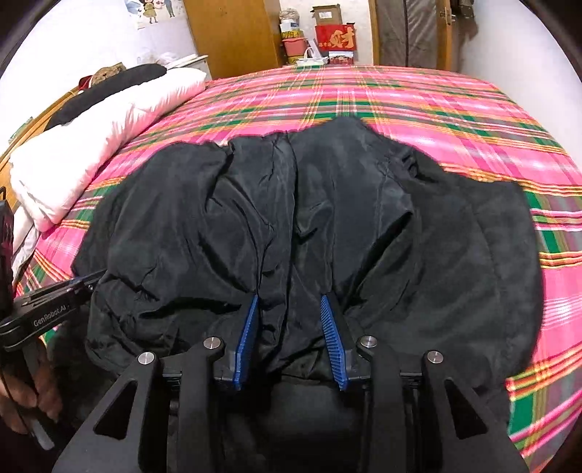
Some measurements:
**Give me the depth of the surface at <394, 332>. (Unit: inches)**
Estimated at 4.0 in.

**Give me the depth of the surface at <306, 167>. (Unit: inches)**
Estimated at 6.3 in.

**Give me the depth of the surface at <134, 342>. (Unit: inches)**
Estimated at 4.4 in.

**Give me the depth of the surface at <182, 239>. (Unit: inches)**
Estimated at 5.5 in.

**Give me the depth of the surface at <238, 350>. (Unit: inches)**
Estimated at 2.8 in.

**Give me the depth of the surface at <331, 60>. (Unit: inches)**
Estimated at 64.5 in.

